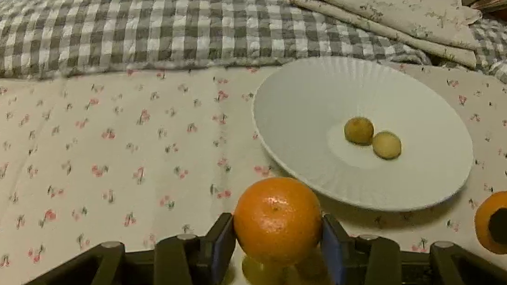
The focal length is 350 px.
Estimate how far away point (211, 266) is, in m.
0.102
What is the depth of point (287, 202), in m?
0.139
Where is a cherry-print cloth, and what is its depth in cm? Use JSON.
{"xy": [30, 175], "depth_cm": 26.9}
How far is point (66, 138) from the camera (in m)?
0.309
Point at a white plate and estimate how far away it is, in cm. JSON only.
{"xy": [302, 107], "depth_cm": 34.6}
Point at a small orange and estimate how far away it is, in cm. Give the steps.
Location: (278, 212)
Edges: (233, 222), (321, 222)
Apparent size = 321 − 233 = 88 px
Real size ≈ 3.6 cm
Depth = focal length × real size / apparent size = 350 × 3.6 / 88 = 14.3 cm
